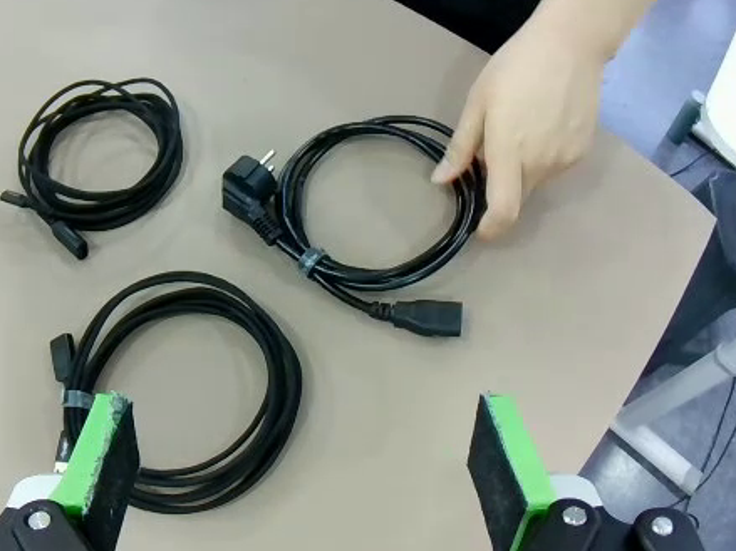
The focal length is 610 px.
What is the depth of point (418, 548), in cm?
33.3
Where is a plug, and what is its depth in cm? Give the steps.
Location: (250, 185)
Endpoints: (222, 201), (272, 197)
Size in pixels = √((272 - 222)² + (201 - 197)²) = 50 px
Real size ≈ 3.6 cm
Distance from the camera = focal length · real size / size in pixels = 610 · 3.6 / 50 = 43.9 cm
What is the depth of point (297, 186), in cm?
44.4
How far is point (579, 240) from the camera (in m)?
0.422
